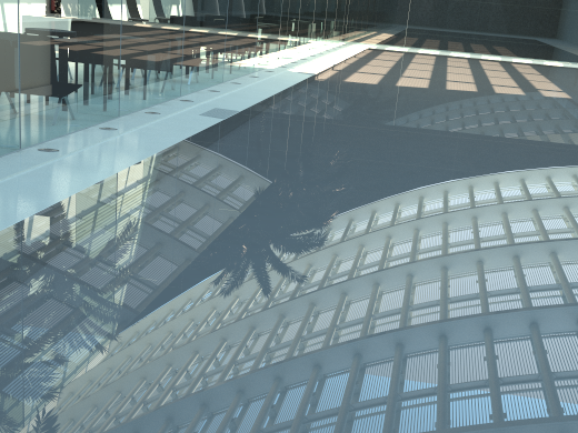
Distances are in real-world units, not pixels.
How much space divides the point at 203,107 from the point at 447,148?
353 centimetres

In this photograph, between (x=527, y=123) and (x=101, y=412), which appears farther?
(x=527, y=123)

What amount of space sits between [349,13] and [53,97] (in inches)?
1134

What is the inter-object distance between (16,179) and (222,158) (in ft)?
8.34

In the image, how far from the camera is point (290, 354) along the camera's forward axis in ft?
14.5

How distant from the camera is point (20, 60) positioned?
8715mm

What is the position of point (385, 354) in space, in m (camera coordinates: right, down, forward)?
(0.45, 0.65, 4.55)

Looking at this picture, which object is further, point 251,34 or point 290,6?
point 290,6

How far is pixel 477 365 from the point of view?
4.52 m

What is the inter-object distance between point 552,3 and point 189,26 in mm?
24668

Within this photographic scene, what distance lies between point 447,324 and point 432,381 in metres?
0.87

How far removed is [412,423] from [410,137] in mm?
9068

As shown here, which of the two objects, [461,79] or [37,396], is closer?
[37,396]

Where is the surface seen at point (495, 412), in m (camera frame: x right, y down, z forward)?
(0.86, 0.81, 3.98)

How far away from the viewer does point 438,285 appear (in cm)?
584

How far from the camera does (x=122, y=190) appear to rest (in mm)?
7755

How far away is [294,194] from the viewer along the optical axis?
822cm

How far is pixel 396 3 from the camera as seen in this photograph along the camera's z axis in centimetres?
3707

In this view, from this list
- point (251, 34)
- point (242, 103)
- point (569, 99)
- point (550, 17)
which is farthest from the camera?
point (550, 17)

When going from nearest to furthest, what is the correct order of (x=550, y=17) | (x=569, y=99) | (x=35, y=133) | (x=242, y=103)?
(x=35, y=133), (x=242, y=103), (x=569, y=99), (x=550, y=17)

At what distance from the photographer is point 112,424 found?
350 centimetres

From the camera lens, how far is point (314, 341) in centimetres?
464

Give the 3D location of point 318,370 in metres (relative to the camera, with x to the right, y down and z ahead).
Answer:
(0.13, 0.68, 4.26)
